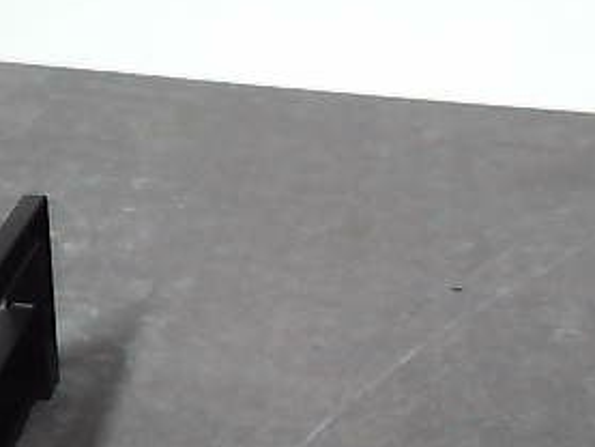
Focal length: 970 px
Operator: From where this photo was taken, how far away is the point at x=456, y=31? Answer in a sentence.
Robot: The point at x=456, y=31 appears at a camera distance of 71.5 centimetres.
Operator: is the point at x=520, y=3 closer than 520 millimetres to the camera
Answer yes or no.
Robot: no
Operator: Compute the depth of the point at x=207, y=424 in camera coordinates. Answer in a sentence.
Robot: In camera coordinates, the point at x=207, y=424 has a depth of 35.3 centimetres.
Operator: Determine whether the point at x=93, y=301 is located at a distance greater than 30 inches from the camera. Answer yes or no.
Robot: no
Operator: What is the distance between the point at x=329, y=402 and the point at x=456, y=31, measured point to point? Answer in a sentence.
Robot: The real-world distance between the point at x=329, y=402 and the point at x=456, y=31 is approximately 41.3 centimetres.
